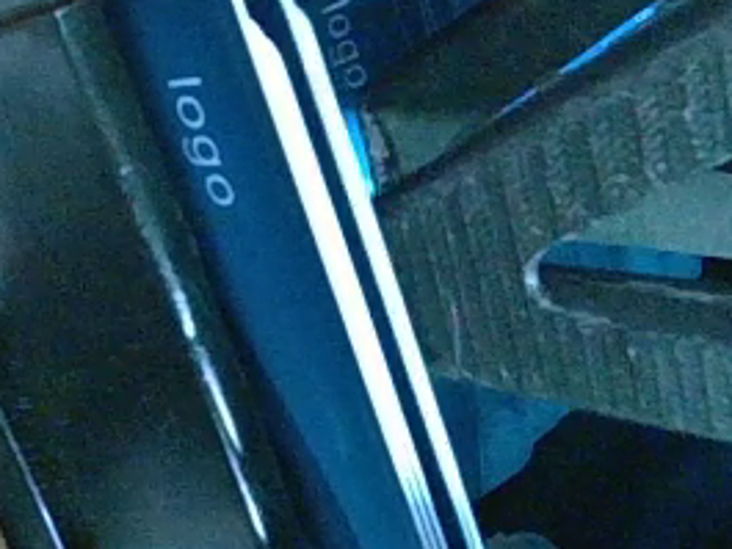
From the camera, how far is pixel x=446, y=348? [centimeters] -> 9.7 cm
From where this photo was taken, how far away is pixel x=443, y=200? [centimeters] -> 9.0 cm
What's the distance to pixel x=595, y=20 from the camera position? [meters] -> 0.119 m
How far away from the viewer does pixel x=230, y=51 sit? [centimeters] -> 8.1 cm
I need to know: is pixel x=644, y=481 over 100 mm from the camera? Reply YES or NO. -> YES
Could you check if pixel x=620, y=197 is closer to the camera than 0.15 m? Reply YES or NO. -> YES
